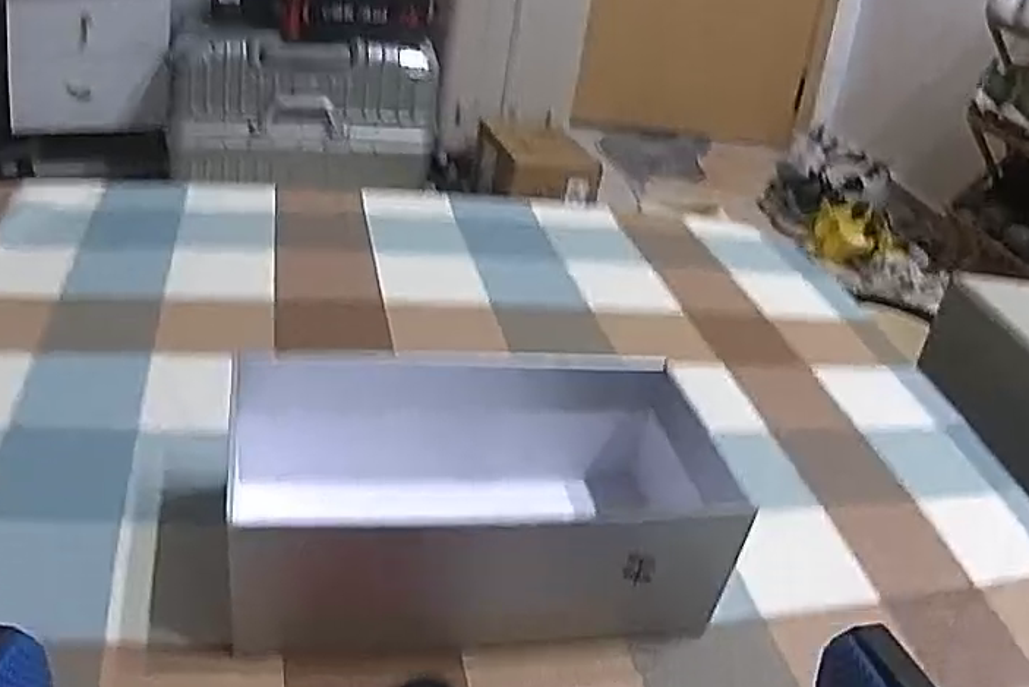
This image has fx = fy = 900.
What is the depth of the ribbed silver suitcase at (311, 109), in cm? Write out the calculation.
Physical size ≈ 46.2 cm
Edges: (173, 103), (437, 116)
Size in the image = √((437 - 173)² + (116 - 103)²) = 264 px
Distance from the camera = focal length × physical size / size in the image = 900 × 46.2 / 264 = 157.5 cm
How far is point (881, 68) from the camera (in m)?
2.17
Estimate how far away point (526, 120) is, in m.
1.79
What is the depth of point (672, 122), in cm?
239.8
